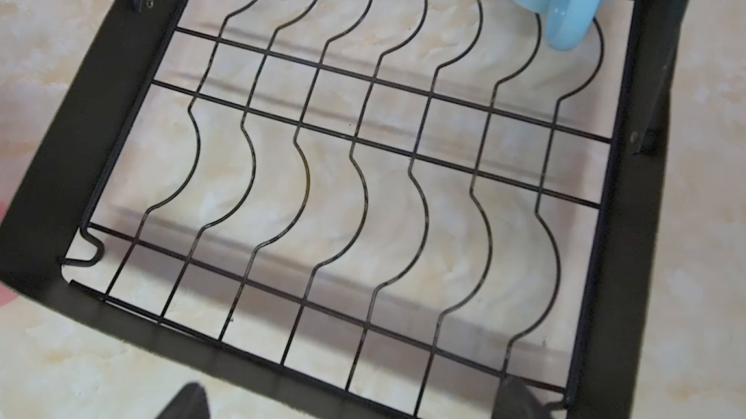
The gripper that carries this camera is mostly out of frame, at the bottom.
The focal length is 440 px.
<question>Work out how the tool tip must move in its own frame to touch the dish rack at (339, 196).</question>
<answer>left: 0.5 cm, down: 4.2 cm, forward: 15.3 cm</answer>
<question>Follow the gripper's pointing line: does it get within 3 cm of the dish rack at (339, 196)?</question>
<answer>no</answer>
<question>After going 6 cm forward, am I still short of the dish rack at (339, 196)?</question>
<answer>yes</answer>
